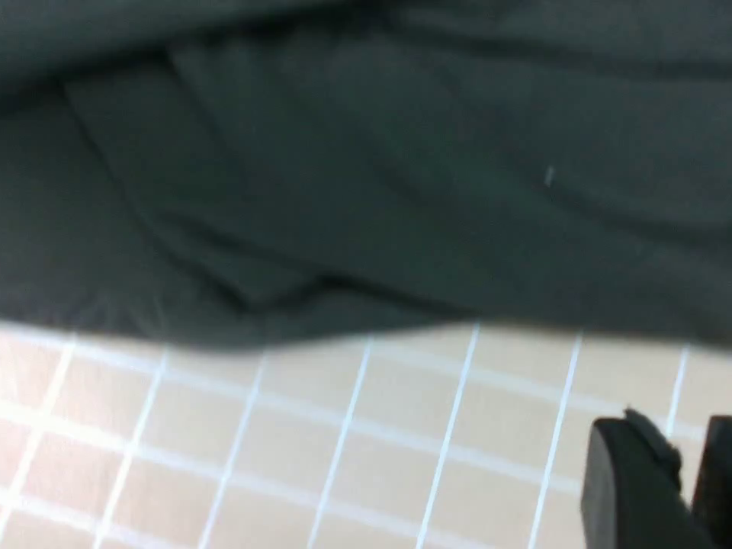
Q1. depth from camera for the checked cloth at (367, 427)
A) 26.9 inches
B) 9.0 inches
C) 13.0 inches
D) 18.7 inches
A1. C

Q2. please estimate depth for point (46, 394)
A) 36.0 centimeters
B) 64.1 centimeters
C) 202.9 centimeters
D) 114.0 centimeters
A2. A

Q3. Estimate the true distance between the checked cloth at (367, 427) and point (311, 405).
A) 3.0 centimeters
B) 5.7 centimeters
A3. A

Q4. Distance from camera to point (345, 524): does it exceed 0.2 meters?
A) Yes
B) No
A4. A

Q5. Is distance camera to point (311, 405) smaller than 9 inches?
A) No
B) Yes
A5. A

